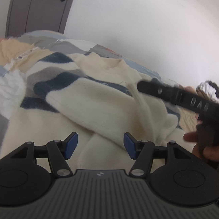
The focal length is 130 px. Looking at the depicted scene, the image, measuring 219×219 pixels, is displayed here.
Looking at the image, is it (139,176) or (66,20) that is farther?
(66,20)

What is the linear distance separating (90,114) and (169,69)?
1223 millimetres

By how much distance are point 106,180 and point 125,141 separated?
79 mm

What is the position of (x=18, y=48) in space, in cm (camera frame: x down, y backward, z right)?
(-26.0, -39.0, -38.4)

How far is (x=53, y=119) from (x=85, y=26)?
3.813ft

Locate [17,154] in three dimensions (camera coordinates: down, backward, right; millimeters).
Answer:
(34, -71, -66)

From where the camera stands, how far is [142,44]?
42.09 inches

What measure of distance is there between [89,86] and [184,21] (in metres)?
1.241

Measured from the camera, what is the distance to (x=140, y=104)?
8.76 inches

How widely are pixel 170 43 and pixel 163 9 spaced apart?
0.350m

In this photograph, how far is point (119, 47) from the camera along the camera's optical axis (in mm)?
1123

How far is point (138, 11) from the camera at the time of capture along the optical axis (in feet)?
2.871

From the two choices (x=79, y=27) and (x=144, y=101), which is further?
(x=79, y=27)

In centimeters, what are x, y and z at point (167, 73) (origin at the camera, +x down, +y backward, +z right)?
(-37.7, -119.5, 61.9)

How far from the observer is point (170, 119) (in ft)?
1.077

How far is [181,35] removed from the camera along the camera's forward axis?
3.040ft

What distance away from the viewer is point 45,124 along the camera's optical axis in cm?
19.8

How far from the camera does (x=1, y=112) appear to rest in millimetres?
188

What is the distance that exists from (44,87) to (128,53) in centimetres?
109.9

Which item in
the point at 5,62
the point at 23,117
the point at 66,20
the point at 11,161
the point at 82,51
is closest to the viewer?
the point at 11,161

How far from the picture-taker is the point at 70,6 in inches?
35.08

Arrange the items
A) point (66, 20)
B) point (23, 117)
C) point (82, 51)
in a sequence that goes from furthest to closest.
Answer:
point (66, 20) → point (82, 51) → point (23, 117)

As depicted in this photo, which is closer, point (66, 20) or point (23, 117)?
point (23, 117)
